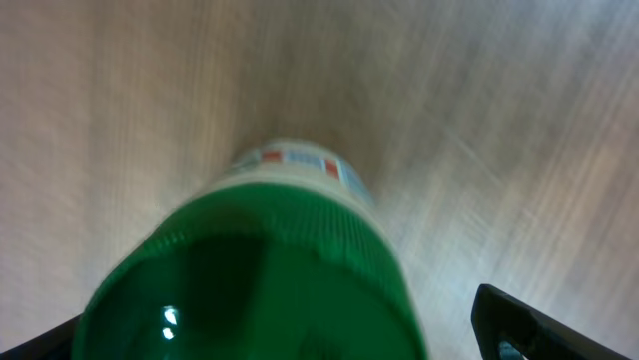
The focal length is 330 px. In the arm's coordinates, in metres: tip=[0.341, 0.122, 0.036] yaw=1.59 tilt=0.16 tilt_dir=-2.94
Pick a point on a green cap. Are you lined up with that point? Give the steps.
Green cap: pixel (260, 280)
Where the gripper would land: (320, 228)
Error right in the picture ≈ -0.008 m
Error up in the picture ≈ 0.028 m, after correcting for the viewing angle (in raw pixels, the point is below the landing spot)
Picture right, in the arm's axes = (cos(yaw), sin(yaw)) = (cos(1.59), sin(1.59)) = (-0.019, 1.000)
Picture up, in the arm's axes = (-sin(yaw), cos(yaw)) = (-1.000, -0.019)
Move = error right · picture right + error up · picture up = -0.008 · (-0.019, 1.000) + 0.028 · (-1.000, -0.019) = (-0.028, -0.009) m
Goal = tip + move = (0.341, 0.122) + (-0.028, -0.009) = (0.313, 0.113) m
Length of the move = √((-0.028)² + (-0.009)²) = 0.029 m
Lined up (within 0.02 m)? 0.029 ≥ 0.02, so no
